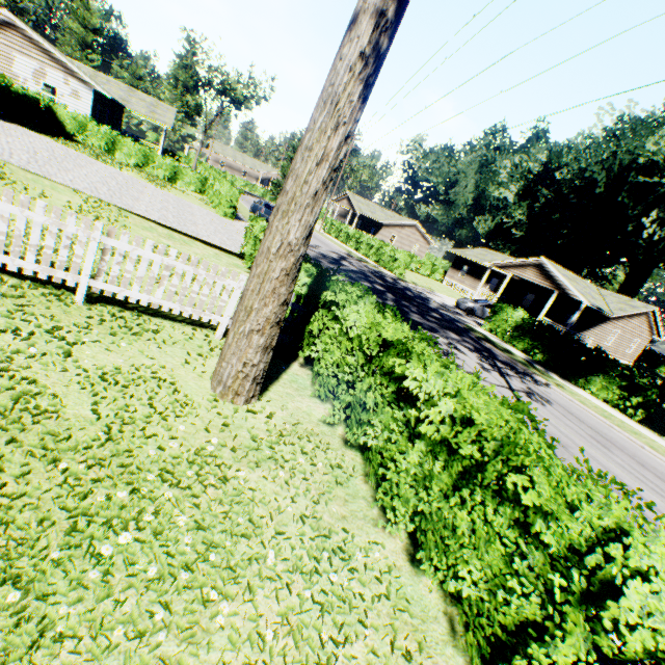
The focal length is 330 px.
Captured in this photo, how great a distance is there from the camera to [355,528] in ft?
13.6

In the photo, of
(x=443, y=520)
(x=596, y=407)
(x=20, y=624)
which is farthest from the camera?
(x=596, y=407)

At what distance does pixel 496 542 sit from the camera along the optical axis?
3.14 meters

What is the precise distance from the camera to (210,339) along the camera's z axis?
6926 millimetres

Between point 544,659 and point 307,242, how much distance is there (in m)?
4.80

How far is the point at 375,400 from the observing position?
488 cm

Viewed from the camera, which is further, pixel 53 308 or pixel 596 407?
pixel 596 407

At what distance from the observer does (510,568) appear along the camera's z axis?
3.03 meters

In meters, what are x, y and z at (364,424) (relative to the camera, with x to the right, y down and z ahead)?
(0.48, 1.40, 5.07)

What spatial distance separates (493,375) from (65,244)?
44.7 ft

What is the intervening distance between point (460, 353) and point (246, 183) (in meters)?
65.0

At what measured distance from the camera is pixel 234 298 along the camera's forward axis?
6797 millimetres

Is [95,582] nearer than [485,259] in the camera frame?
Yes

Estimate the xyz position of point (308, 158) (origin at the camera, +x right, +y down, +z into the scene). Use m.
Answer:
(-0.31, -2.24, 4.28)

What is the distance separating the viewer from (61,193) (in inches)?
417

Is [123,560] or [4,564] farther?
[123,560]

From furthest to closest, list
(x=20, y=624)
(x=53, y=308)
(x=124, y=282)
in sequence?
(x=124, y=282) > (x=53, y=308) > (x=20, y=624)

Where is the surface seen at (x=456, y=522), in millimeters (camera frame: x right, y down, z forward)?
(1271, 1940, 3402)

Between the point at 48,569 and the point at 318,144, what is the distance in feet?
16.1

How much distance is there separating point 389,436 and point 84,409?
3.87 metres

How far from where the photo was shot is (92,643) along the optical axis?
2316mm

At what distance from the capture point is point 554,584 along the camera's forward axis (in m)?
2.73

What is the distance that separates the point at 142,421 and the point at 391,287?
21.6 m
